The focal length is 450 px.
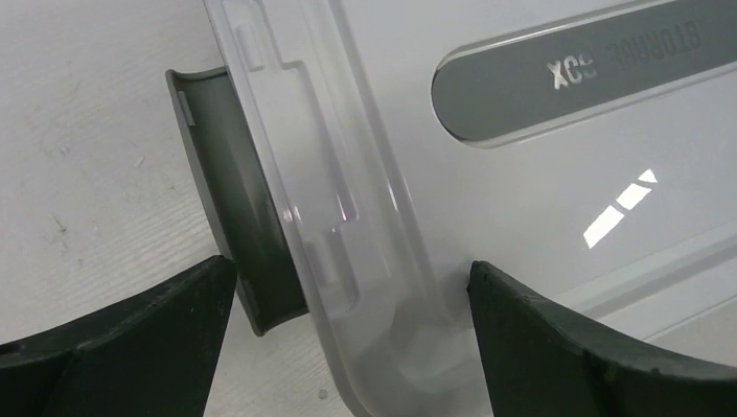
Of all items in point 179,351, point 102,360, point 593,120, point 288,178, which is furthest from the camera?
point 593,120

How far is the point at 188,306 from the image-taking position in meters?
0.111

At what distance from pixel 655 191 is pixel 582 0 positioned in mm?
79

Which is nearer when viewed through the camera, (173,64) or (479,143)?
(479,143)

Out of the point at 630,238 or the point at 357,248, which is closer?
the point at 357,248

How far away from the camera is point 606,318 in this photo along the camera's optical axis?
168 millimetres

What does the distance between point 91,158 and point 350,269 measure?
20.8cm

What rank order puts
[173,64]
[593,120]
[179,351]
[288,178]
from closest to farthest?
[179,351] → [288,178] → [593,120] → [173,64]

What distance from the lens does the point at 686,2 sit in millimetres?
184

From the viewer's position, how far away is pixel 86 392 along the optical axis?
71 mm

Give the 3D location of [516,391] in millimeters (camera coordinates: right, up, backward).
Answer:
(33, -41, -100)

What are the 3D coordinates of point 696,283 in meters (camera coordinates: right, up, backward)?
(0.131, -0.030, -0.179)

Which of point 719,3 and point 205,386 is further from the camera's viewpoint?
point 719,3

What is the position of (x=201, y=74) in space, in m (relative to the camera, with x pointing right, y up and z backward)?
(-0.063, 0.051, -0.171)

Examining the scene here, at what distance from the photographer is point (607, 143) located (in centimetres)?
17.3

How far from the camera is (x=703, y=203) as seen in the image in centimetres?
18.2

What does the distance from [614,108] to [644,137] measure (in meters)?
0.017

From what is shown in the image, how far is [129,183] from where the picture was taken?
275 millimetres

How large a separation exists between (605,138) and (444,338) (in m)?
0.098

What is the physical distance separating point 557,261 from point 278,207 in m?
0.102

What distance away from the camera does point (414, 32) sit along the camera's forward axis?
6.24 inches

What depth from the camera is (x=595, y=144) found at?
172 mm

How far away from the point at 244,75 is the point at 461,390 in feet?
0.427
